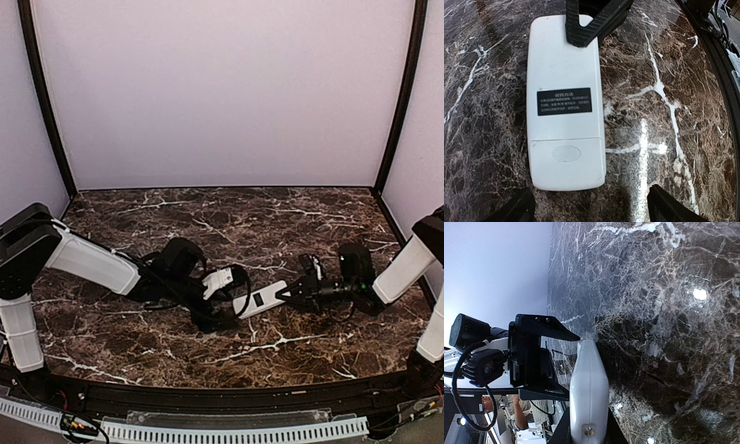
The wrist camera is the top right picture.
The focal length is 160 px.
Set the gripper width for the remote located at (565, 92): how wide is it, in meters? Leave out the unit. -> 0.051
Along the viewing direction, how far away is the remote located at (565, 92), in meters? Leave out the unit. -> 0.105
